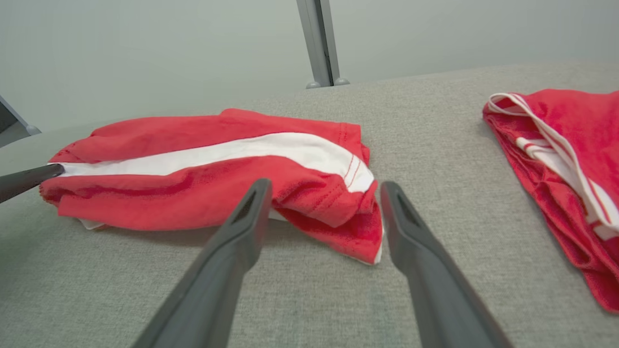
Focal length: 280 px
farther from viewpoint the surface at (418,136) vs the surface at (317,290): surface at (418,136)
dist the surface at (600,47) to the surface at (210,205) (millimetres): 782
farther object (the surface at (466,161) | the surface at (48,31)): surface at (48,31)
depth to the surface at (23,313) (millimetres): 200
which nearer the surface at (210,205) vs the surface at (600,47): surface at (210,205)
